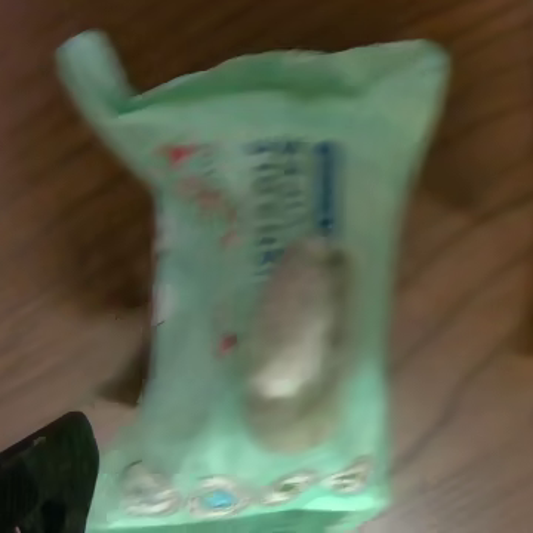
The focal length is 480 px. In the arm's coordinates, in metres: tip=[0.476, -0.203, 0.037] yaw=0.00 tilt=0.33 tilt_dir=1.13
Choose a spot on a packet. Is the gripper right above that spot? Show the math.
Packet: pixel (270, 145)
Spot straight below the gripper: (315, 402)
Offset right in the picture ≈ -0.010 m
Offset up in the picture ≈ 0.059 m
Picture right, in the arm's axes = (cos(yaw), sin(yaw)) = (cos(0.00), sin(0.00)) = (1.000, 0.000)
Picture up, in the arm's axes = (-sin(yaw), cos(yaw)) = (0.000, 1.000)
Move = offset right × picture right + offset up × picture up = -0.010 × (1.000, 0.000) + 0.059 × (0.000, 1.000) = (-0.010, 0.059) m
New position = tip + move = (0.476, -0.203) + (-0.010, 0.059) = (0.466, -0.144) m
Distance to move = √((-0.010)² + 0.059²) = 0.060 m
Lined up (within 0.02 m)? 0.060 ≥ 0.02, so no
